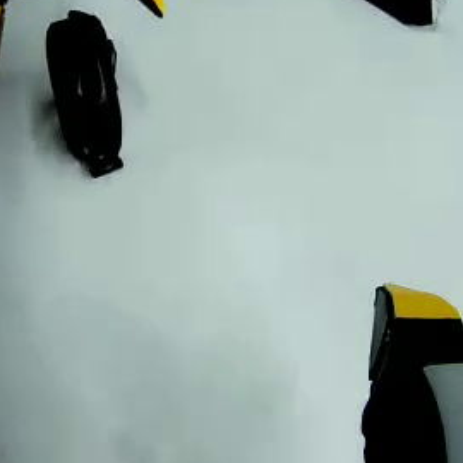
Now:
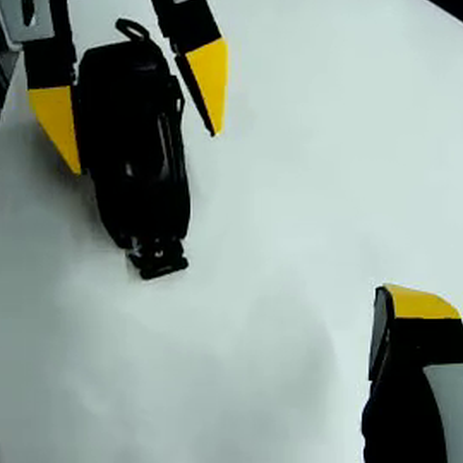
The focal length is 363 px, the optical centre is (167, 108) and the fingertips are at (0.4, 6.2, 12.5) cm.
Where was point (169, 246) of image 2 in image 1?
[109, 153]
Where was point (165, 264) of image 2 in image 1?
[106, 164]
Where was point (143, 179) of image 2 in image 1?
[90, 98]
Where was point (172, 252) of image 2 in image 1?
[111, 156]
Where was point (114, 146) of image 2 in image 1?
[69, 70]
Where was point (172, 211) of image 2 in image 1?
[111, 129]
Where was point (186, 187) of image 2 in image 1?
[119, 116]
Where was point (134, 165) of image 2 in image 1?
[83, 86]
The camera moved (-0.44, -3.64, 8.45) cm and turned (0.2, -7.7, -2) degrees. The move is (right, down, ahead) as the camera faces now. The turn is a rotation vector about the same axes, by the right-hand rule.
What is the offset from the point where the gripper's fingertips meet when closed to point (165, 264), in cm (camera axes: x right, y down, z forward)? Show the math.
Same point in image 1: (106, 164)
Lens distortion: too large to triangulate
Depth ≈ 16.6 cm
Right of the camera ≈ -0.1 cm
Down from the camera ≈ 7.6 cm
From the fingertips = (right, down, depth) − fingertips = (-0.1, 7.6, 16.6) − (0.4, 6.2, 12.5) = (-0.5, 1.4, 4.1) cm
Would closing now pinch that exact spot? no
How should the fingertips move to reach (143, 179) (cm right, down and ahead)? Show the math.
Same point in image 1: (90, 98)
Lens distortion: small
Without the rotation = (90, 98) rotated by (-0.2, 7.7, 2) degrees = (140, 98)
Disparity in y = 98 − 179 = -81 px
Pixels from centre = 98 − 108 = -10 px
Depth = (focal length × move down − pixels from centre × move ahead) / disparity = (363 × (-3.64) − (-10) × 8.45) / (-81) = (-1321.32 − (-84.5)) / (-81) = -1236.82 / (-81) = 15.3 cm
Right of the camera = (x − centre x) × depth / focal length = (143 − 167) × 15.3 / 363 = -1.0 cm
Down from the camera = (y − centre y) × depth / focal length = (179 − 108) × 15.3 / 363 = 3.0 cm
From the fingertips = (right, down, depth) − fingertips = (-1.0, 3.0, 15.3) − (0.4, 6.2, 12.5) = (-1.4, -3.2, 2.8) cm
Would closing now pinch that exact spot? no
